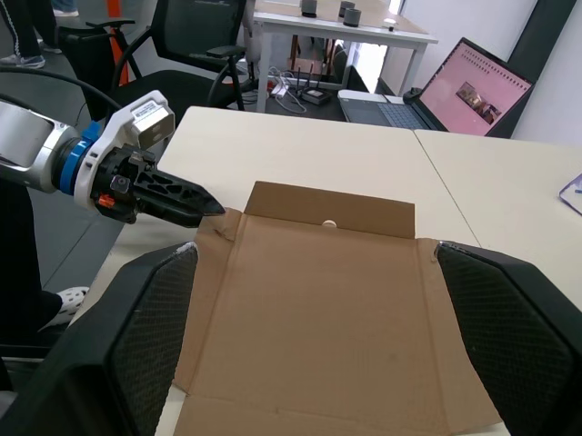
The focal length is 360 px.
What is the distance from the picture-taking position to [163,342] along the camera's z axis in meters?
0.075

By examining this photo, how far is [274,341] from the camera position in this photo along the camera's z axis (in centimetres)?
29.2

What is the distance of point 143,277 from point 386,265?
1.096 ft

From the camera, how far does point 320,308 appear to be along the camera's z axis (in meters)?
0.325

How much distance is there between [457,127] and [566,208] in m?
0.534

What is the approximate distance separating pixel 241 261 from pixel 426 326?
18.5 cm

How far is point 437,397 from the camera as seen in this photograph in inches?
10.60

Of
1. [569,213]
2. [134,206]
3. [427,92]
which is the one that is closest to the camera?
[134,206]

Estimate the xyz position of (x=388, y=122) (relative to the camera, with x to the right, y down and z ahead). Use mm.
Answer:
(295, -295, 1093)

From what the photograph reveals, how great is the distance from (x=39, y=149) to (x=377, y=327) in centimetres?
33.3

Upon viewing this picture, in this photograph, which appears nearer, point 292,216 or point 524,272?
point 524,272

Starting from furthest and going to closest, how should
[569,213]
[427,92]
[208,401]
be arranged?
[427,92]
[569,213]
[208,401]

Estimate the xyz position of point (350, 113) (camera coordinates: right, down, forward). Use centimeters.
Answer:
(18.0, -32.8, 110.9)

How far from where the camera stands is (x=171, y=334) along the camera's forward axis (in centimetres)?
8.1

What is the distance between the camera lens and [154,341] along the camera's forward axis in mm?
70

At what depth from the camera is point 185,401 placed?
246 millimetres

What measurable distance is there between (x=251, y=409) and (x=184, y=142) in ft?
1.355

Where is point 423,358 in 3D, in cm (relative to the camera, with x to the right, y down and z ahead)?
(10.9, 11.7, 29.5)

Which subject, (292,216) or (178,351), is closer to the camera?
(178,351)

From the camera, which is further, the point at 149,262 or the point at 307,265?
the point at 307,265

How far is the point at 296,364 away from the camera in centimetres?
27.8

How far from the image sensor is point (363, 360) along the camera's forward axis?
288mm

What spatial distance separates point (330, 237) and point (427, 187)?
217 millimetres
